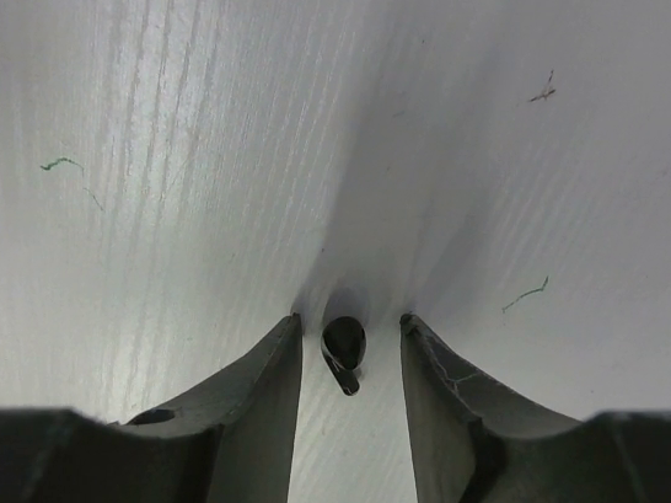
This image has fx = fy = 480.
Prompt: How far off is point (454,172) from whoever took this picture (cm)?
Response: 12.5 cm

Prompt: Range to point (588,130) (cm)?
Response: 11.8 cm

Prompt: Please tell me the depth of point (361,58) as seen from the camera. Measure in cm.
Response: 11.3 cm

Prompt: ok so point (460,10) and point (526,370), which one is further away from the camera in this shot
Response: point (526,370)

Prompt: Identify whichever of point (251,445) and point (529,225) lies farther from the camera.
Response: point (529,225)

